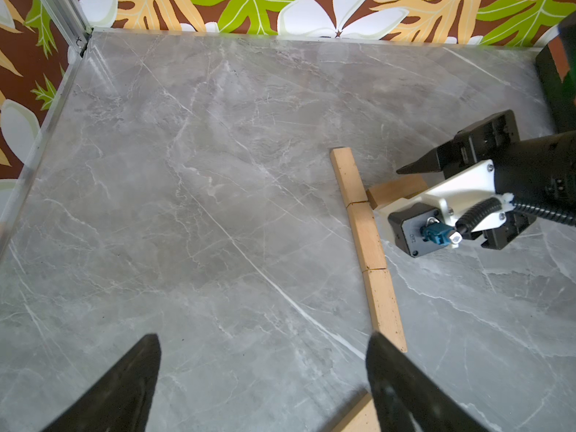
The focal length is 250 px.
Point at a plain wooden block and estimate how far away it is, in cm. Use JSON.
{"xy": [352, 190], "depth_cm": 30.6}
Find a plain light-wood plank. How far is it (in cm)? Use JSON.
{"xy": [386, 323], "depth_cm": 24.9}
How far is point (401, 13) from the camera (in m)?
0.438
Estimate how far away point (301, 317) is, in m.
0.261
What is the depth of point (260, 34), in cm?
44.2
